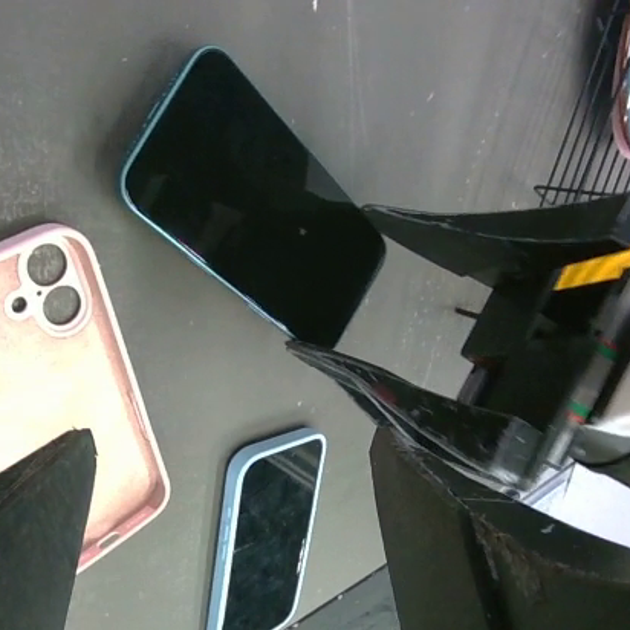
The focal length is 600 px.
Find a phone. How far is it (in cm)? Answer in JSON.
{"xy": [220, 175], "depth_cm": 24.7}
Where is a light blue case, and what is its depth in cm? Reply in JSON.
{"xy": [254, 451], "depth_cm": 33.7}
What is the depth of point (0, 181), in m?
0.206
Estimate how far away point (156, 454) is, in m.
0.284
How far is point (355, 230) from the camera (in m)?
0.304
